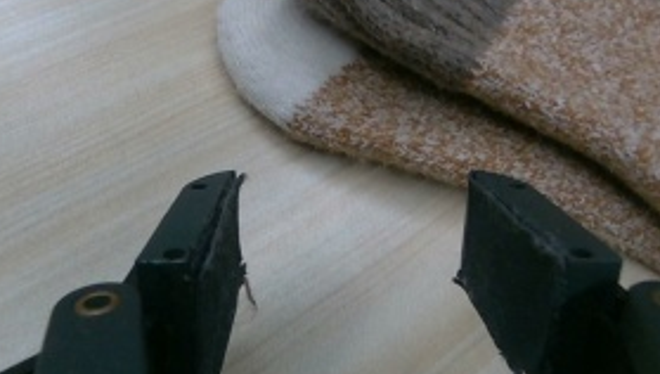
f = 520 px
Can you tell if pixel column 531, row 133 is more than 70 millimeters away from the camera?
yep
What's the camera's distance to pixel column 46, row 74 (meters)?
Maybe 0.153 meters.
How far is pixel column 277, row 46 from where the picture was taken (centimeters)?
Roughly 16.0 centimeters from the viewpoint.
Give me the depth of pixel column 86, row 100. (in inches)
The camera is 5.9 inches from pixel column 86, row 100.
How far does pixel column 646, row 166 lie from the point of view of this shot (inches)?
Estimated at 5.3 inches.
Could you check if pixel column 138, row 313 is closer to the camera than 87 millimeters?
yep
